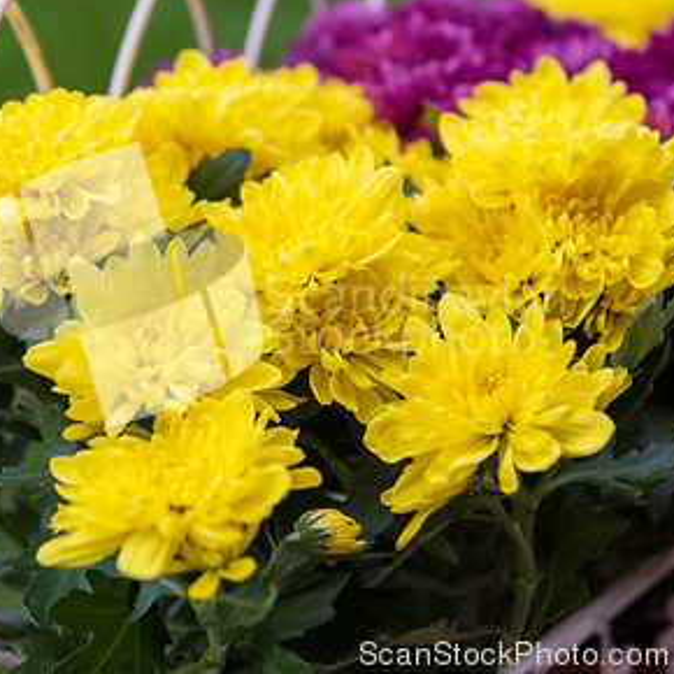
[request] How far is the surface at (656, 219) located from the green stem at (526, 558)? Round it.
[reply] approx. 0.09 meters
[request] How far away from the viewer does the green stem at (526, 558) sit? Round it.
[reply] approx. 0.37 meters
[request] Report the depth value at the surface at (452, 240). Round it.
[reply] approx. 0.38 meters
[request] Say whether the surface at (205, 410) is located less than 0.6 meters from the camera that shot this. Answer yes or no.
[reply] yes
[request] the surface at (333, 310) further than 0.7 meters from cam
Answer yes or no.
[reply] no
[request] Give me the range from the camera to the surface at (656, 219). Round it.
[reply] approx. 0.36 meters
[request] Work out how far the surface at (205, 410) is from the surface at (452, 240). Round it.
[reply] approx. 0.09 meters
